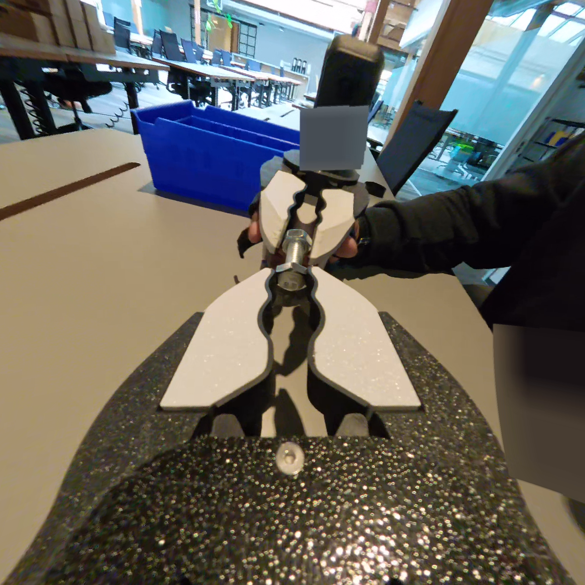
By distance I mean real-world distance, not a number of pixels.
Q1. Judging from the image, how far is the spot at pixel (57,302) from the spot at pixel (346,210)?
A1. 24.7cm

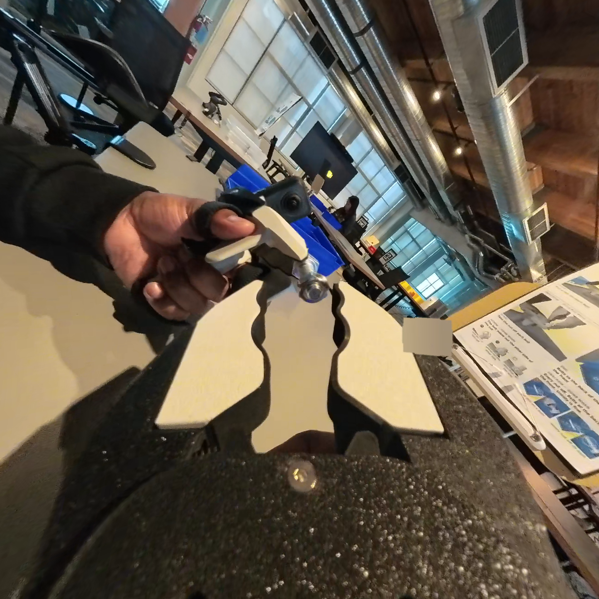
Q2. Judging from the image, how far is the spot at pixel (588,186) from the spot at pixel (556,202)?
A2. 56.6cm

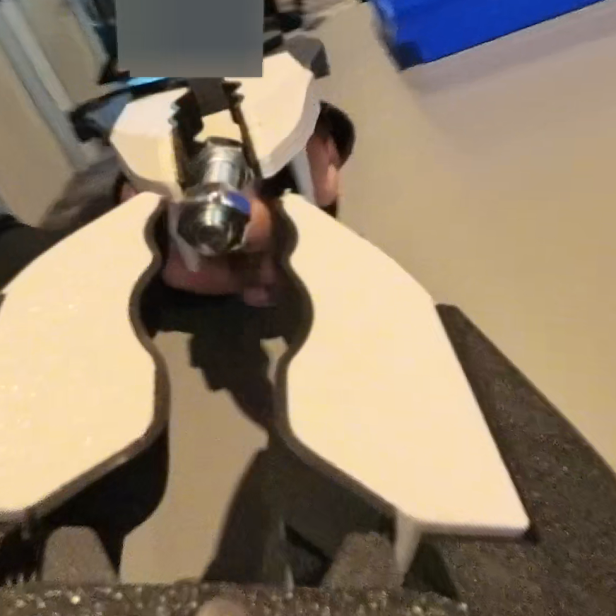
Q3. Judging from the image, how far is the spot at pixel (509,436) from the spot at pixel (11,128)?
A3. 318.0cm

